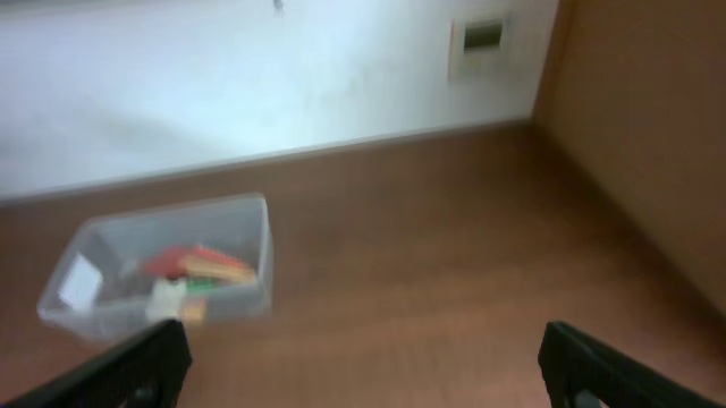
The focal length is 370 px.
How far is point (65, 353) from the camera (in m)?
0.562
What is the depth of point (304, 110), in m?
0.843
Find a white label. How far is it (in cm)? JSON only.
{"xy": [82, 283], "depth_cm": 58.3}
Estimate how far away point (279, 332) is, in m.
0.561
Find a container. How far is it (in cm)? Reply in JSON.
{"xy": [193, 224], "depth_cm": 65.3}
